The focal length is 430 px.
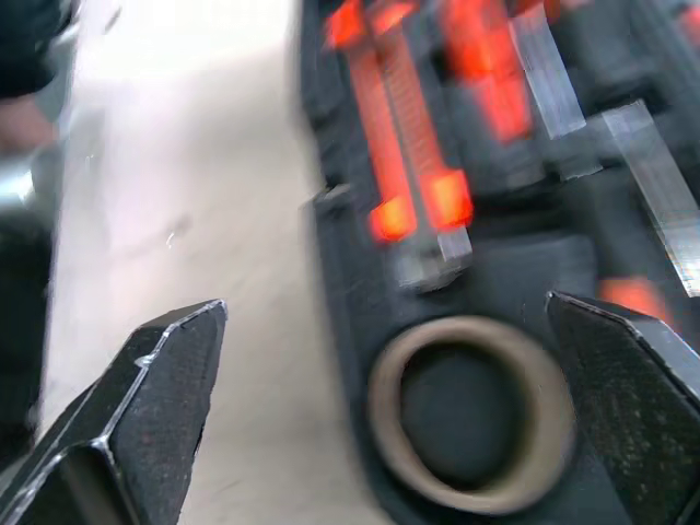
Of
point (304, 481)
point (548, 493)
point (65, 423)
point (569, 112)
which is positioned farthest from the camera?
point (569, 112)

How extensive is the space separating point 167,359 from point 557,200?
0.134 meters

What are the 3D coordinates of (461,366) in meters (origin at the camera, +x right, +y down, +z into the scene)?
(0.034, 0.031, 0.128)

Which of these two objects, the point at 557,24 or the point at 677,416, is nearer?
the point at 677,416

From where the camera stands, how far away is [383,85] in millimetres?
172

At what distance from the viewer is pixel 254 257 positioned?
167 mm

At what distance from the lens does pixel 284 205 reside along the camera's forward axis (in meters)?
0.175

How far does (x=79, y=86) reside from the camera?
8.32 inches

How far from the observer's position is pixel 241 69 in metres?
0.206

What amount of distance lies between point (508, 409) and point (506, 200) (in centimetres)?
7.1

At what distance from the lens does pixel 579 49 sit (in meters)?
0.167

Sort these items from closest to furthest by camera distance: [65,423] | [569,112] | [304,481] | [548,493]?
[65,423] < [548,493] < [304,481] < [569,112]

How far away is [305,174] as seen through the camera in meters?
0.180

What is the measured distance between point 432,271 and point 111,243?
132 millimetres

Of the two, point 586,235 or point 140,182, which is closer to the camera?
point 586,235

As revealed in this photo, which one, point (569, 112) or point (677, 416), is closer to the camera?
point (677, 416)

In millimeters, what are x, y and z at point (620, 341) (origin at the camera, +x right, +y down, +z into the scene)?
(47, 13, 73)

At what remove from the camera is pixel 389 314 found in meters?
0.134

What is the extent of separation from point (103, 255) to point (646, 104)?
218mm

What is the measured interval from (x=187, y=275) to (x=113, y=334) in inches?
1.39

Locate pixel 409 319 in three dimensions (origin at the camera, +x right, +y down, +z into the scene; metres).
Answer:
(0.020, 0.018, 0.134)

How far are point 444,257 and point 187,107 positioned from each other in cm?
14.0

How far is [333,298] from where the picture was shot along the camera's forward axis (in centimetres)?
13.5
